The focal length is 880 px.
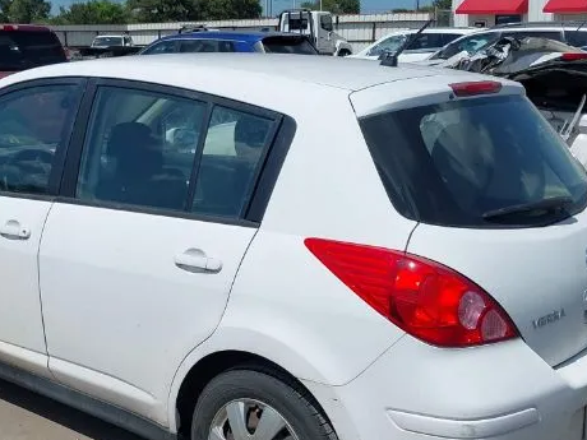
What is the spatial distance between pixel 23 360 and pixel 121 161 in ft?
3.46

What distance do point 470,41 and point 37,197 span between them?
13578 mm

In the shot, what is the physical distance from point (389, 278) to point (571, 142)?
17.7 ft

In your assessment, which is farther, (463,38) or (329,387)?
(463,38)

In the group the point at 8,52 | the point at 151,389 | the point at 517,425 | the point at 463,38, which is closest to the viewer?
the point at 517,425

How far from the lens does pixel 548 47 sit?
8.84 meters

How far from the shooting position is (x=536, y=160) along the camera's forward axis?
11.4 feet

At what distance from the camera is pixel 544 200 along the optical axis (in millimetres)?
3250

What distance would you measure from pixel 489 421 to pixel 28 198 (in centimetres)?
216

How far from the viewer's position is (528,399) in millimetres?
2778

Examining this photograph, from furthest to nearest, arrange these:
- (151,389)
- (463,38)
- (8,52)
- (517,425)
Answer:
(463,38) > (8,52) > (151,389) > (517,425)

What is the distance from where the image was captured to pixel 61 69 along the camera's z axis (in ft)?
12.8

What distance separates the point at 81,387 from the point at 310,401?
47.7 inches

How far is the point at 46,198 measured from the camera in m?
3.69

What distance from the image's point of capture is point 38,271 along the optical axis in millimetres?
3635

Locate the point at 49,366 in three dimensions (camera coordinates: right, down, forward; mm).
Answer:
(-1055, 633, 3723)

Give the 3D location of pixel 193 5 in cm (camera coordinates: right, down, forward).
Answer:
(-851, -1806, 7526)

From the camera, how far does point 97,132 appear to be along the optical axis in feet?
11.9

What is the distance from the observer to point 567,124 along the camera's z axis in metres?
7.74

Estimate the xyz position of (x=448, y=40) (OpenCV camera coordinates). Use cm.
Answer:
(352, -409, 2074)

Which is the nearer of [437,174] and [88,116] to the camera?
[437,174]

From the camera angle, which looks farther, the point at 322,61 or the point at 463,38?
the point at 463,38

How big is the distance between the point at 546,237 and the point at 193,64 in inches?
59.7
